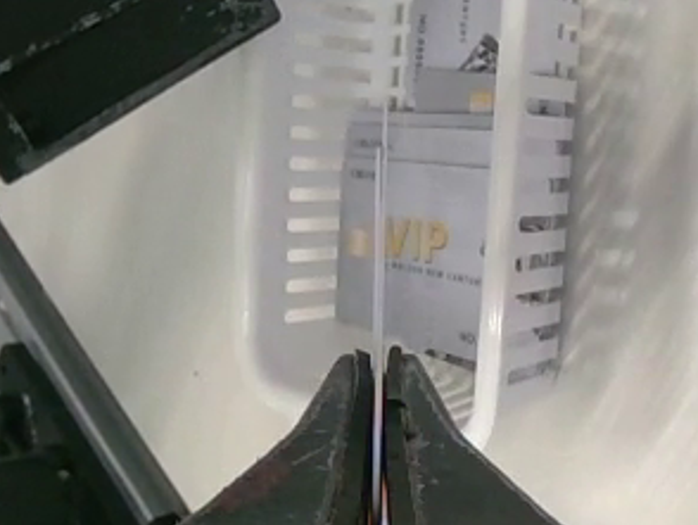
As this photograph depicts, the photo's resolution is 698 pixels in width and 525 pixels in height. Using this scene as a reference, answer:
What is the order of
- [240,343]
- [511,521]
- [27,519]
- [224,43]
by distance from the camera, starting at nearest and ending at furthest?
1. [511,521]
2. [224,43]
3. [240,343]
4. [27,519]

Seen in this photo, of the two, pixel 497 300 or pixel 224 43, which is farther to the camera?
pixel 224 43

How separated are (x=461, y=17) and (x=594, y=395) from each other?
112 mm

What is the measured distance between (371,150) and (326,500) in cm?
21.7

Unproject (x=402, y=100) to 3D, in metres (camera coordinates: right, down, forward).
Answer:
(0.017, -0.050, 0.288)

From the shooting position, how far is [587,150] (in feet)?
0.778

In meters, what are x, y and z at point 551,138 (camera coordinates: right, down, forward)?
(0.051, -0.031, 0.231)

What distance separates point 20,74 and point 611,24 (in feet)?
0.480

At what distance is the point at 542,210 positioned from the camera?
0.231 m

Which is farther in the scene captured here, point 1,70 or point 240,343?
point 240,343

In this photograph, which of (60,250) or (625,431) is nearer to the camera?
(625,431)

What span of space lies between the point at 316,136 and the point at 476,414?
11.5 cm

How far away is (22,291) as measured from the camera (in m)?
0.510

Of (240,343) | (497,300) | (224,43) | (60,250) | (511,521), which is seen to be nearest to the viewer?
(511,521)

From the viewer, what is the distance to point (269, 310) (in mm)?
295

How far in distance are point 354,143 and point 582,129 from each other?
0.088 meters

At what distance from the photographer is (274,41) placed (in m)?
0.282

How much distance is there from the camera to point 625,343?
0.233m

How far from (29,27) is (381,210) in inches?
4.59

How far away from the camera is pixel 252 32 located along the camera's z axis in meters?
0.255

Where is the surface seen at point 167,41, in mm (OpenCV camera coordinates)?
(-47, -58, 245)

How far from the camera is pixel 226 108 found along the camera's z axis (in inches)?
14.19

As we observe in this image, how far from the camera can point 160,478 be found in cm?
41.4
